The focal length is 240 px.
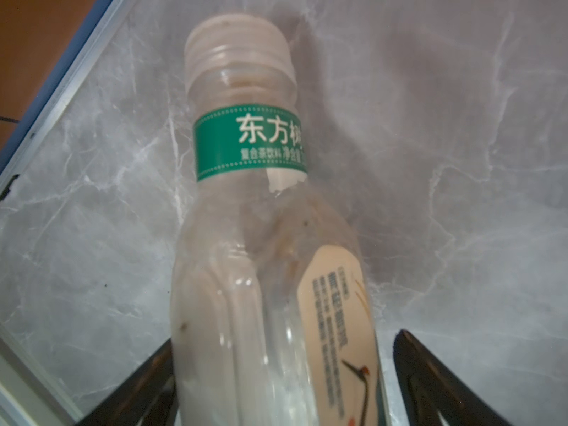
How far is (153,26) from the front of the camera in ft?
0.394

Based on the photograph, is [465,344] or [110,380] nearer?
[465,344]

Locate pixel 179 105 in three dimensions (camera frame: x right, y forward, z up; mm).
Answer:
(-52, 122, 51)

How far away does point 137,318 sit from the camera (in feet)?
0.462

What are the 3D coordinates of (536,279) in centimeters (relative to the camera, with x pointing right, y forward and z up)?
(11.4, 10.4, -2.8)

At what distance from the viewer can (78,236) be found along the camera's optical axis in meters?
0.141

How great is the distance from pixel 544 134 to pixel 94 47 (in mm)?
217

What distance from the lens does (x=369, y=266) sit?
11.6 cm

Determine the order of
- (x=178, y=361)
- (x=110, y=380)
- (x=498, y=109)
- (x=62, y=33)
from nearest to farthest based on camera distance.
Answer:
(x=178, y=361), (x=498, y=109), (x=62, y=33), (x=110, y=380)

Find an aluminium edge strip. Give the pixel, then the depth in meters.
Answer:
[52, 103], 0.134 meters

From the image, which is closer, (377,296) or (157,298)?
(377,296)

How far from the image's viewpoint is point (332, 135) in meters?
0.111

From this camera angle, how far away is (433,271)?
0.111 metres

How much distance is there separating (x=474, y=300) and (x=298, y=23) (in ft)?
0.478

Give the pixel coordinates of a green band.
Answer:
(251, 147)

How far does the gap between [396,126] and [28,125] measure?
19.6cm

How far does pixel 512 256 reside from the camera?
0.343 feet

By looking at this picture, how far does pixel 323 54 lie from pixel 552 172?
0.362 ft

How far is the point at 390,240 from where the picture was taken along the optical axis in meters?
0.112
